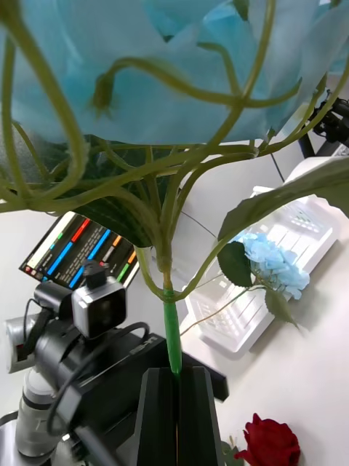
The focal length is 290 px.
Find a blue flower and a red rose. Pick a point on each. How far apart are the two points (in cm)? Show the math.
Blue flower: at (280, 269), depth: about 55.2 cm
Red rose: at (265, 442), depth: about 40.6 cm
Gap across the image: about 24.2 cm
Depth gap = 55.2 - 40.6 = 14.6 cm
Distance = sqrt(gap across the image^2 + depth gap^2) = sqrt(24.2^2 + 14.6^2) = 28.3 cm
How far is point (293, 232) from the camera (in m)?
0.72
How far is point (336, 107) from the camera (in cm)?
91.5
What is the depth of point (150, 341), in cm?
27.4
